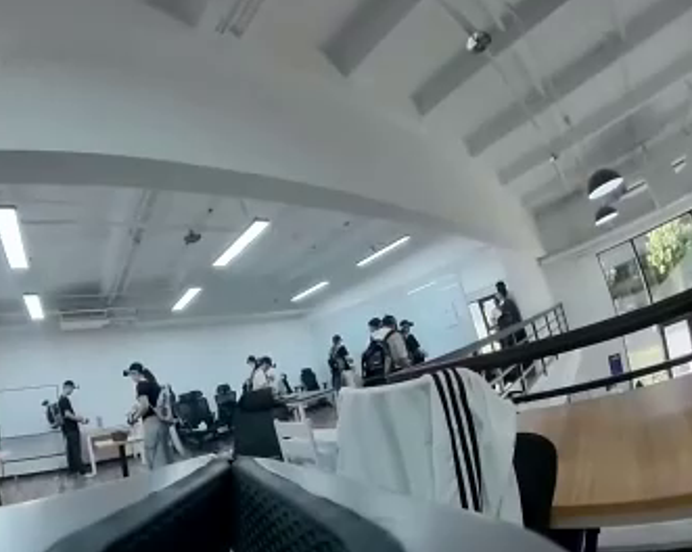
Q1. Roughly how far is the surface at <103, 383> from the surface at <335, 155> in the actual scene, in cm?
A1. 582.9cm

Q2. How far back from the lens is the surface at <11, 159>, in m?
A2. 0.743m

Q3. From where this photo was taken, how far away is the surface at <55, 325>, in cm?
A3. 430.6cm

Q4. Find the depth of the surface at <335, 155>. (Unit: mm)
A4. 2185mm

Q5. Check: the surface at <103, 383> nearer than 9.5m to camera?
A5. yes

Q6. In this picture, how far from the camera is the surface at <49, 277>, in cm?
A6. 359.8cm

